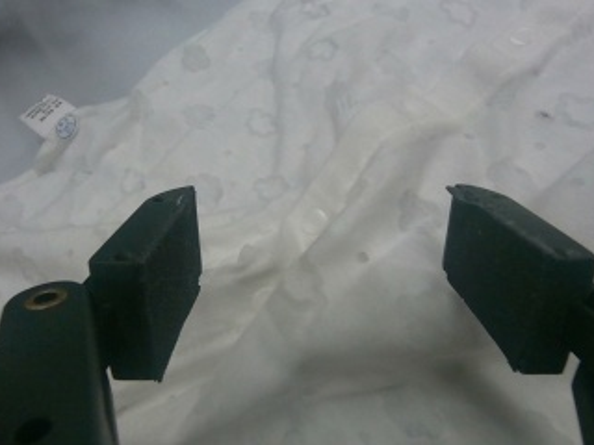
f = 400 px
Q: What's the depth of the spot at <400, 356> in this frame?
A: 0.111m
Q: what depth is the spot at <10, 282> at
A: 0.170m
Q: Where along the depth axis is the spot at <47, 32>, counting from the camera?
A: 0.271m
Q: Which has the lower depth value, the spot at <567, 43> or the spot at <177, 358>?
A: the spot at <177, 358>
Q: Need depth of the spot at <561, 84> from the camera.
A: 0.148m
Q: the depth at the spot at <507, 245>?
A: 0.078m
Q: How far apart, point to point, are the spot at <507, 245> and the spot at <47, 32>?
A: 0.316m
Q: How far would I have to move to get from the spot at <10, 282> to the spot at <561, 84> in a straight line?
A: 0.233m
